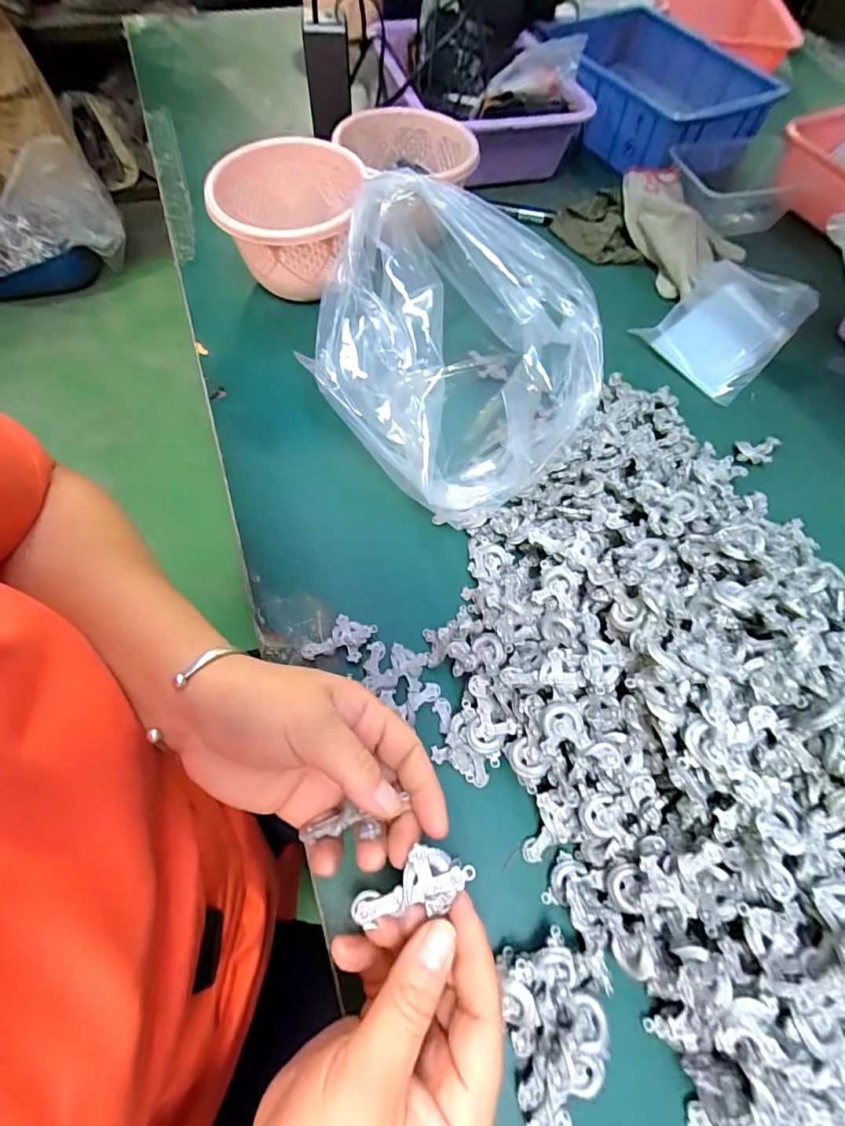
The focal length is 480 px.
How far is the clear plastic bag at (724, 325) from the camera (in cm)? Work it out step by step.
Endpoints: (802, 282), (703, 394)
Actual size ≈ 15.1 cm
Size in pixels = √((802 - 703)² + (394 - 282)²) = 149 px
Distance from the camera = focal length × actual size / size in pixels = 480 × 15.1 / 149 = 48.6 cm
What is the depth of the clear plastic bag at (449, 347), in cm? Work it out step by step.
Endpoints: (354, 205), (598, 402)
Actual size ≈ 22.4 cm
Size in pixels = √((598 - 354)² + (402 - 205)²) = 314 px
Distance from the camera = focal length × actual size / size in pixels = 480 × 22.4 / 314 = 34.2 cm
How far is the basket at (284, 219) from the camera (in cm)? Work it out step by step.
Endpoints: (289, 136), (290, 301)
Actual size ≈ 16.3 cm
Size in pixels = √((290 - 289)² + (301 - 136)²) = 165 px
Distance from the camera = focal length × actual size / size in pixels = 480 × 16.3 / 165 = 47.4 cm
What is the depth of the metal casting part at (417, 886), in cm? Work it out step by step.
Endpoints: (364, 931), (450, 857)
Actual size ≈ 4.9 cm
Size in pixels = √((450 - 364)² + (931 - 857)²) = 113 px
Distance from the camera = focal length × actual size / size in pixels = 480 × 4.9 / 113 = 20.8 cm
